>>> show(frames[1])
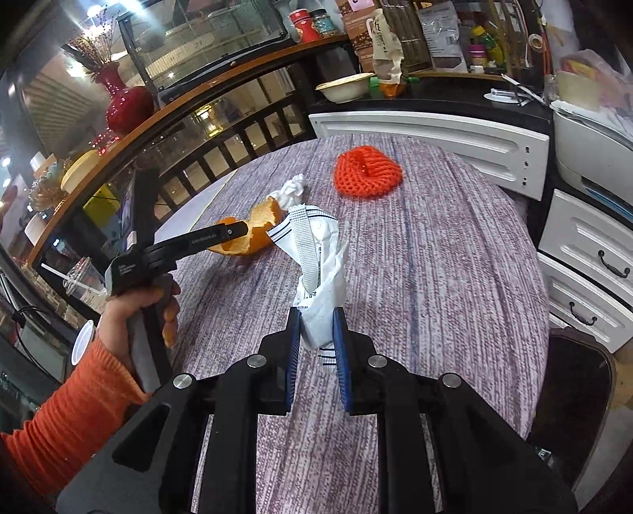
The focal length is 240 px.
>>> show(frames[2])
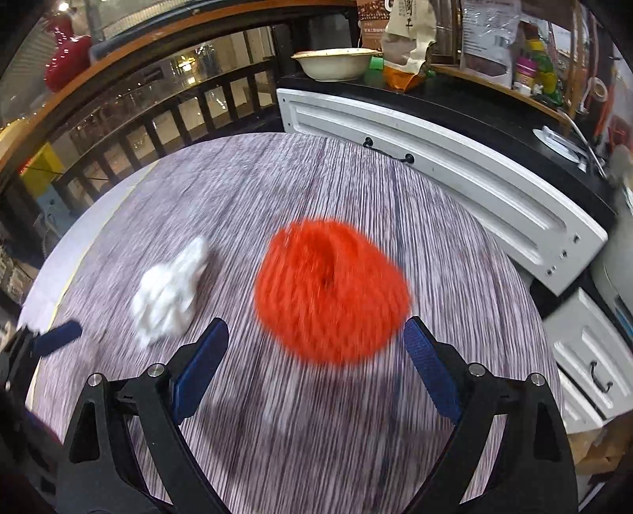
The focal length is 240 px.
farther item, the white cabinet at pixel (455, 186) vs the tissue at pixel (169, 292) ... white cabinet
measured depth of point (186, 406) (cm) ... 6
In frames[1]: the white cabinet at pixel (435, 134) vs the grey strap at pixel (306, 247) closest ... grey strap
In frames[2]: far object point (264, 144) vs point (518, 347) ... point (264, 144)
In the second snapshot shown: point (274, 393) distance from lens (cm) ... 13
